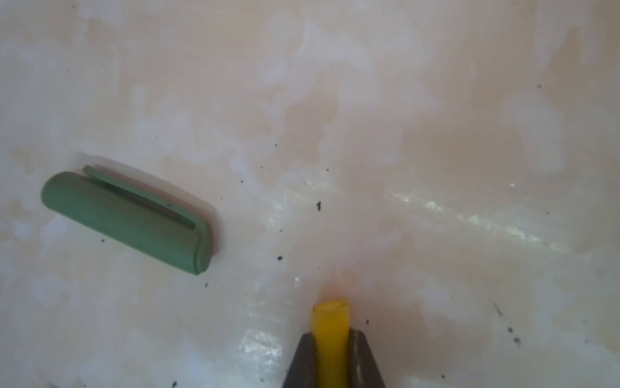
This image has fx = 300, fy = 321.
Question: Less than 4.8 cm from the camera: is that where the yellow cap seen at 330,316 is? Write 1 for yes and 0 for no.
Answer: 0

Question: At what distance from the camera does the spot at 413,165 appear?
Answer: ~9.4 cm

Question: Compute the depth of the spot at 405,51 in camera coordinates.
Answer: ~9.1 cm

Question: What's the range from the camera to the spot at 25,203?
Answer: ~12.1 cm

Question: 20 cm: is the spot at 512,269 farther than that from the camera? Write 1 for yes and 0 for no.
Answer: 0

